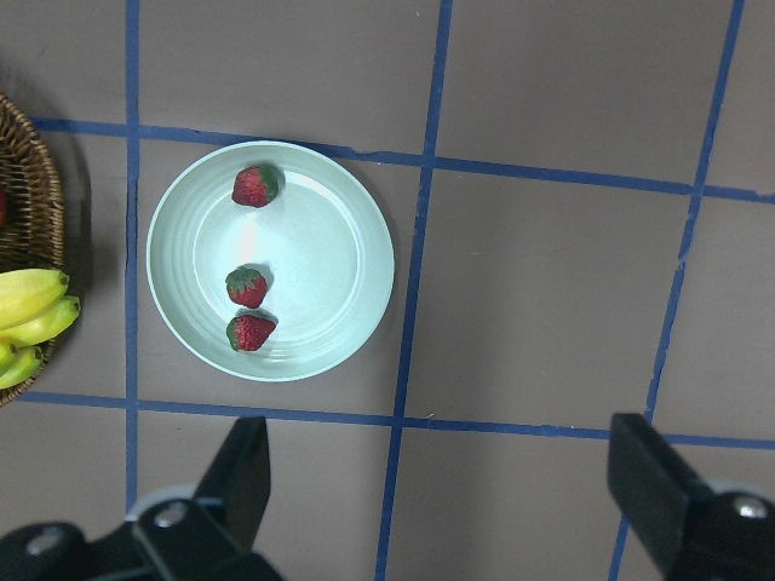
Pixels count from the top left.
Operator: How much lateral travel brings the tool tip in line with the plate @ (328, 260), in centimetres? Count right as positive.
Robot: -7.7
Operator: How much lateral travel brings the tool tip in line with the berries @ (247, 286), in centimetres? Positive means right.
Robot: -13.9
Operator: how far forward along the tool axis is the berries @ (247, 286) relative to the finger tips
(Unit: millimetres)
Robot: 298
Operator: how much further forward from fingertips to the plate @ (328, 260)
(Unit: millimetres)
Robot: 321
